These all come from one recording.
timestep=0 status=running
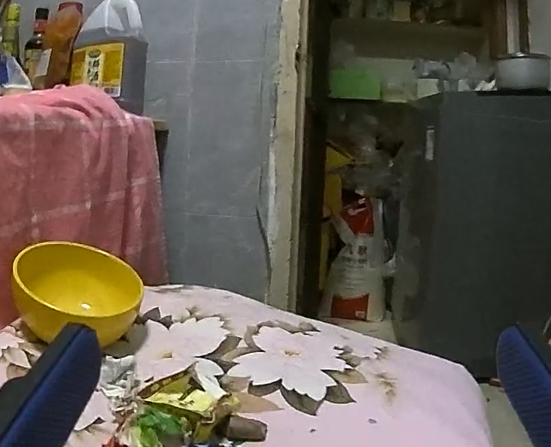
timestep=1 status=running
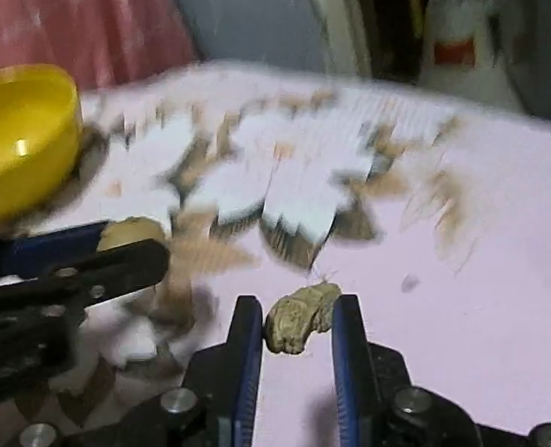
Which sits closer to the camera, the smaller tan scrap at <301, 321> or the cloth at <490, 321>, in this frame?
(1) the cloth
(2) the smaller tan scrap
(2)

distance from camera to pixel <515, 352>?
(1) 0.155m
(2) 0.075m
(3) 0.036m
(1)

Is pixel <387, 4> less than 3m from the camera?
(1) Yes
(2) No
(1)

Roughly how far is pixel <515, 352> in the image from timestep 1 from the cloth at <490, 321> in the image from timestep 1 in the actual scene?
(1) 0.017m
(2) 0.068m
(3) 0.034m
(1)

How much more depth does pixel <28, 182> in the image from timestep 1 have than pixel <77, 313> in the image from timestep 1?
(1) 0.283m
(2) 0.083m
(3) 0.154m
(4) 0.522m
(3)

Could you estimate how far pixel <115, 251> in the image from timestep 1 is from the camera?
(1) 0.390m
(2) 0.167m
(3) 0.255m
(2)

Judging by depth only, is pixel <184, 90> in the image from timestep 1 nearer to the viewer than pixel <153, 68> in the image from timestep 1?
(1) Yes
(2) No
(1)

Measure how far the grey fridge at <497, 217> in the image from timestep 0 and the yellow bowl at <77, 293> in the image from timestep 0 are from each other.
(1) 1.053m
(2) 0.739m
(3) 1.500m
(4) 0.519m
(1)

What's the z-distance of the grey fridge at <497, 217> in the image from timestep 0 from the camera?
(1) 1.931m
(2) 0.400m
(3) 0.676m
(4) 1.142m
(4)

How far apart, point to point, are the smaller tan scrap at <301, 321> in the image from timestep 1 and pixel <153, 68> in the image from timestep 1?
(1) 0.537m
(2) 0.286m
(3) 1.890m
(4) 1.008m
(1)

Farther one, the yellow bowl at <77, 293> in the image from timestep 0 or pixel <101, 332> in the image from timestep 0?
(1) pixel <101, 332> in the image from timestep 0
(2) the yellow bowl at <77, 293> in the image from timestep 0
(2)

